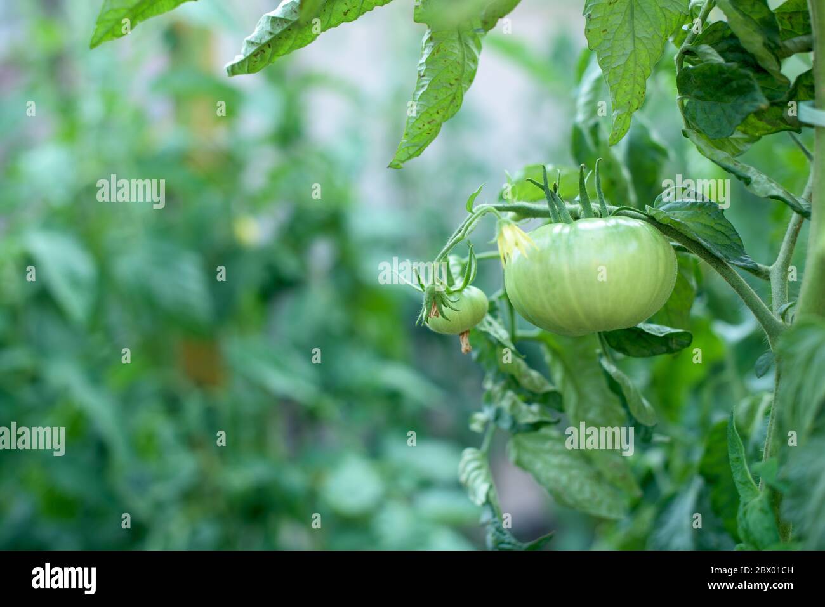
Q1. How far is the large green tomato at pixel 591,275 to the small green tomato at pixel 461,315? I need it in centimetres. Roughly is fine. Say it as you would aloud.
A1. Seven centimetres.

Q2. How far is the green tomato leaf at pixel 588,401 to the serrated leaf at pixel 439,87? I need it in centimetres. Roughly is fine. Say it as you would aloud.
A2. Twenty centimetres.

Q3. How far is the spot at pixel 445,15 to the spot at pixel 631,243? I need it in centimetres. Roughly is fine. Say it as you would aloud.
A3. Thirteen centimetres.

